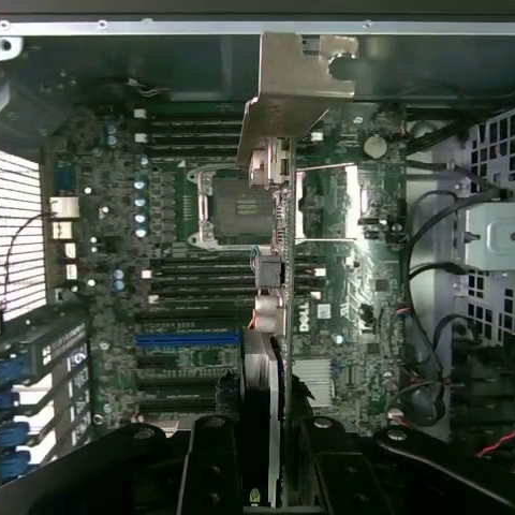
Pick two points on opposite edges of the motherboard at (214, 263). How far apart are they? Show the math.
Real span ≈ 29.7 cm
Edge pixels: (55, 263), (398, 264)
Span in the image = sqrt((398 - 55)^2 + (264 - 263)^2) = 343 px
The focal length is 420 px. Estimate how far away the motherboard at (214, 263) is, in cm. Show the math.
Distance from the camera = focal length * real span / span in the image = 420 * 29.7 / 343 = 36.4 cm
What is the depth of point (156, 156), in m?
0.363
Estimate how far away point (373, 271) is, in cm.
37.7
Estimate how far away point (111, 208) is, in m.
0.364
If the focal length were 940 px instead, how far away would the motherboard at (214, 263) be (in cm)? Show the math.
Distance from the camera = focal length * real span / span in the image = 940 * 29.7 / 343 = 81.4 cm
